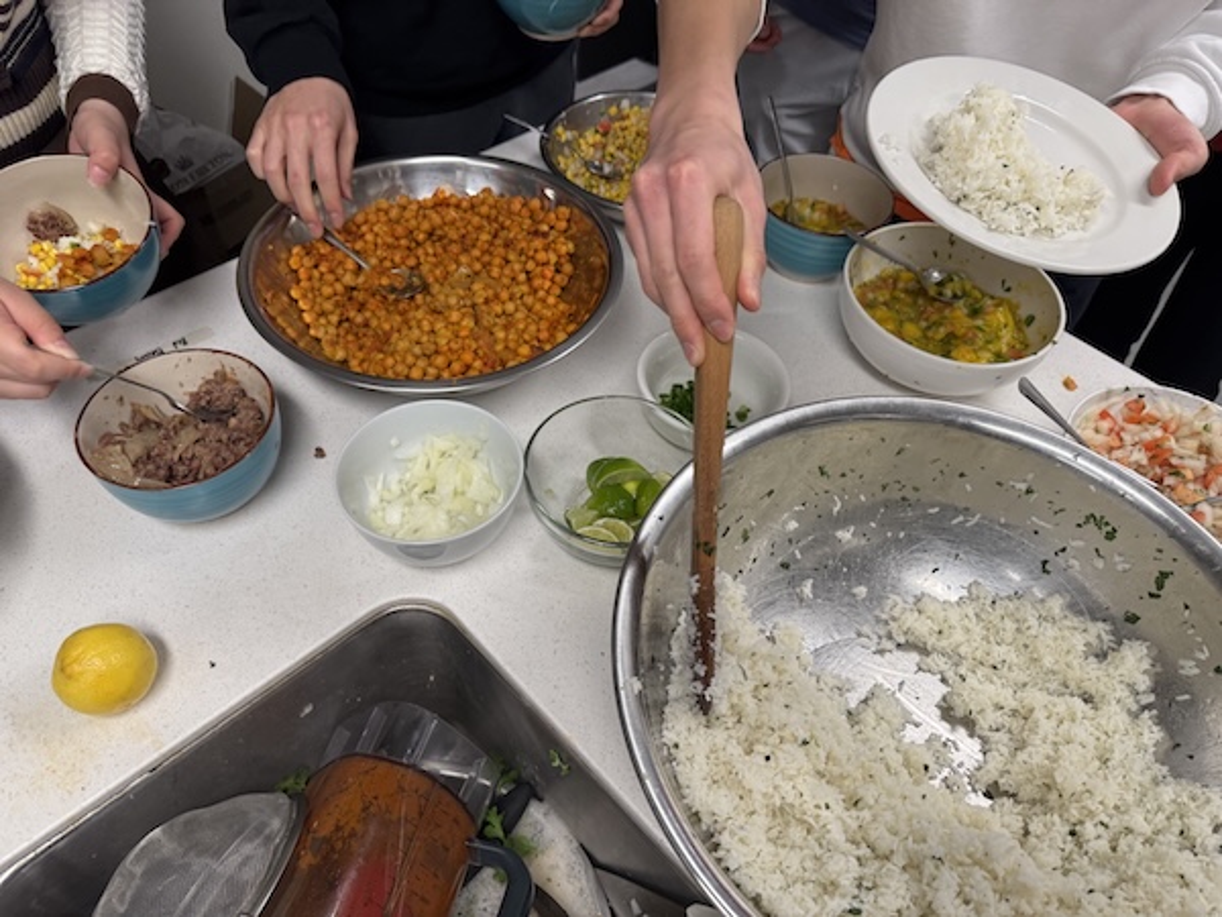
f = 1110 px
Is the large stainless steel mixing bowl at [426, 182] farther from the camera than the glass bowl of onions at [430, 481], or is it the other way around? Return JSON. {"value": "large stainless steel mixing bowl"}
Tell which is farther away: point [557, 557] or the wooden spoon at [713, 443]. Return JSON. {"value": "point [557, 557]"}
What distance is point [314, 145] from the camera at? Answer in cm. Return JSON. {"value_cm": 92.4}
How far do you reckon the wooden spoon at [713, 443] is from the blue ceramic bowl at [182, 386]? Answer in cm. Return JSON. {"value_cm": 42.9}
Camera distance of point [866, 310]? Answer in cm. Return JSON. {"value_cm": 94.4}
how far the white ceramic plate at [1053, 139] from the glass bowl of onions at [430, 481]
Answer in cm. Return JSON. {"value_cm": 62.9}
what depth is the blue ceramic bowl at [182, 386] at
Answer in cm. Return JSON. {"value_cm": 84.3}
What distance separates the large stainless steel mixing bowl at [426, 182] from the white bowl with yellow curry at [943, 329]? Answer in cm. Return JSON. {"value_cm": 48.7}
